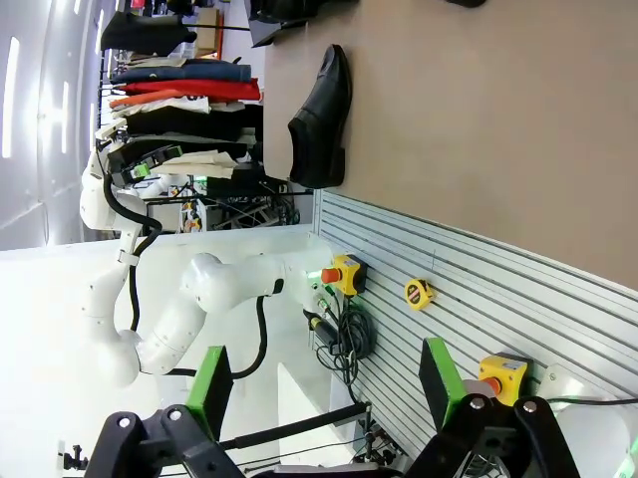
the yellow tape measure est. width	0.061 metres
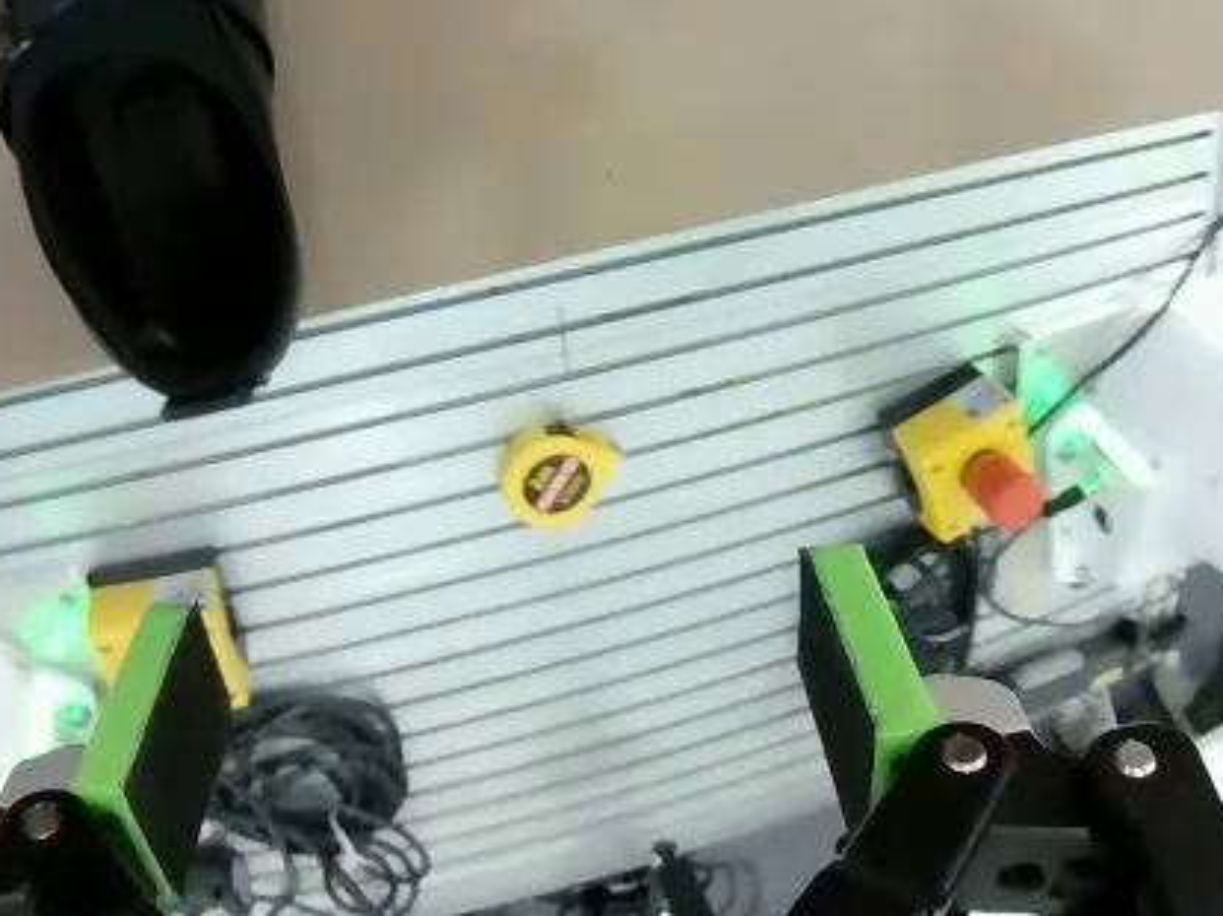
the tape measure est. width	0.063 metres
